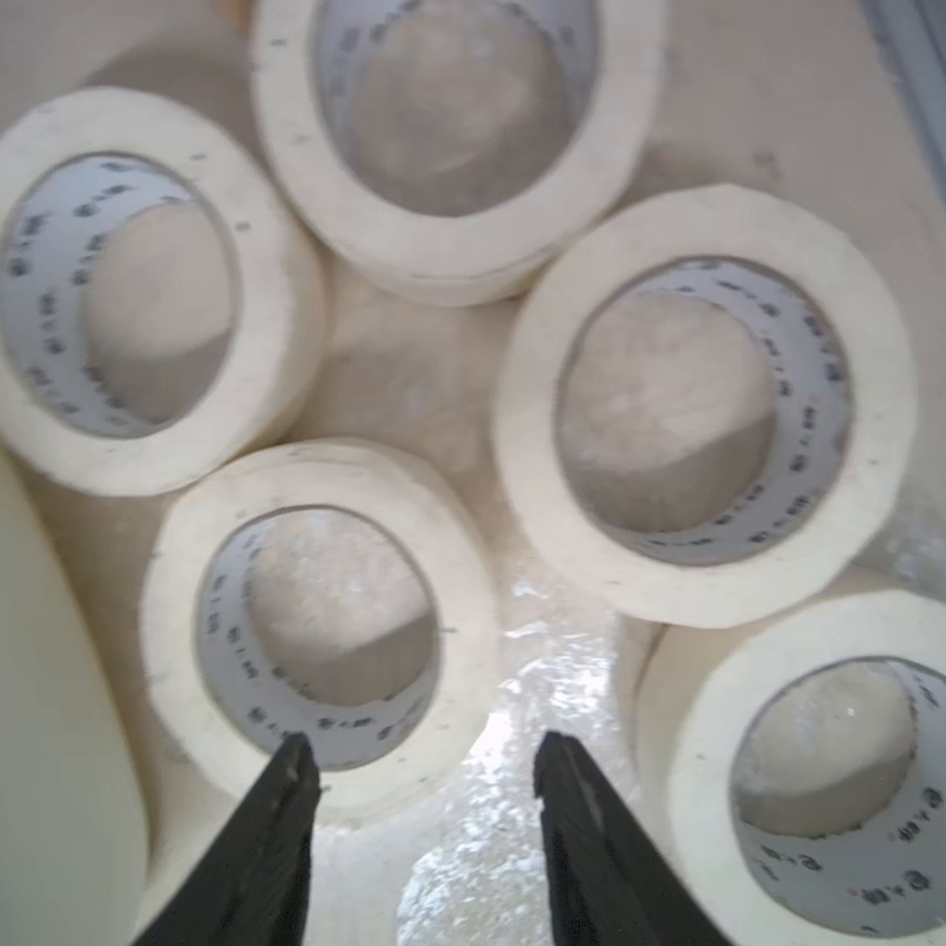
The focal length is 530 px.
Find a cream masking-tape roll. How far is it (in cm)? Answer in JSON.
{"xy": [556, 67], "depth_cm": 18.1}
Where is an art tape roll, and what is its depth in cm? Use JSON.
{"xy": [104, 155], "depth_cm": 16.2}
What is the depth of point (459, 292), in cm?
16.4
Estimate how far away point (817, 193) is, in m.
0.18
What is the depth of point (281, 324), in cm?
16.0
